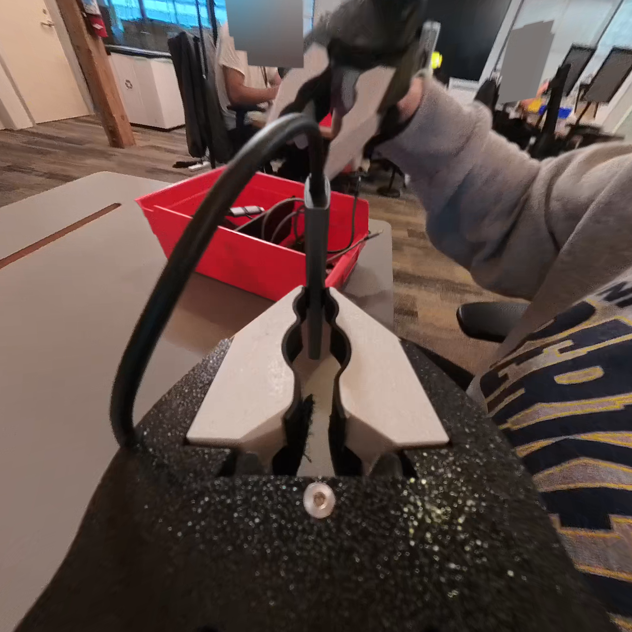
Give me the range from the camera to the spot at <60, 315>.
(A) 0.337 metres (B) 0.224 metres
Answer:
A
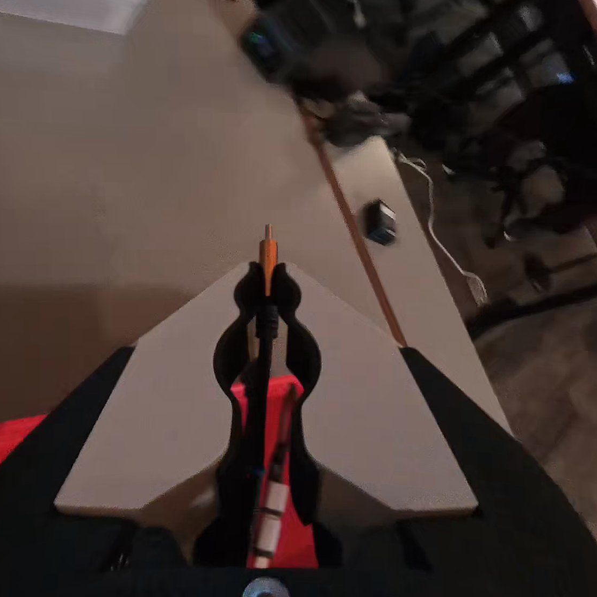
Give me the range from the camera to the spot at <533, 336>.
(A) 4.914 metres (B) 2.393 metres
Answer:
B
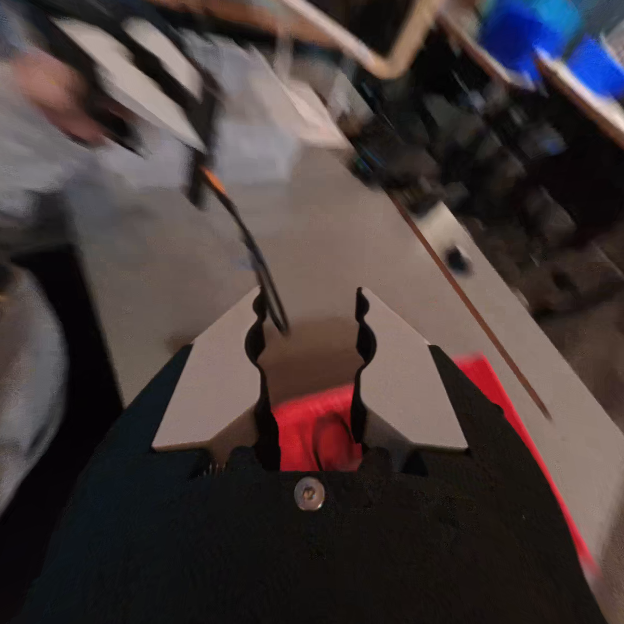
Give me the range from the camera to the hub at <199, 175>.
(A) 0.206 metres (B) 0.130 metres
Answer:
A
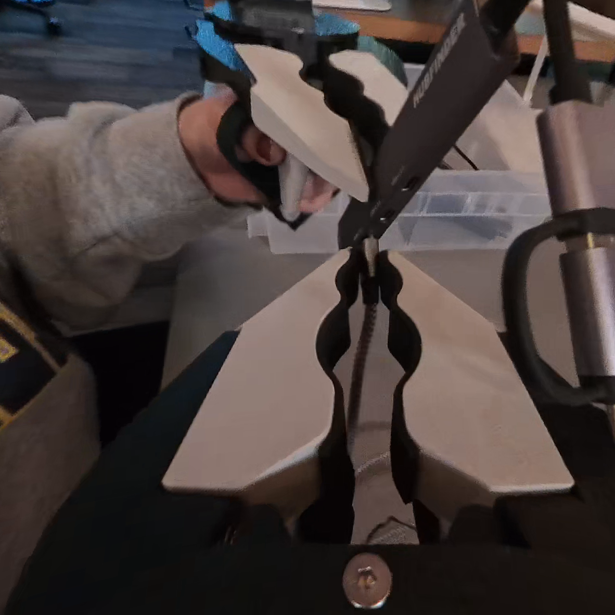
Give me the range from the camera to the spot at <16, 139>.
(A) 0.192 metres (B) 0.308 metres (C) 0.119 metres
Answer:
B
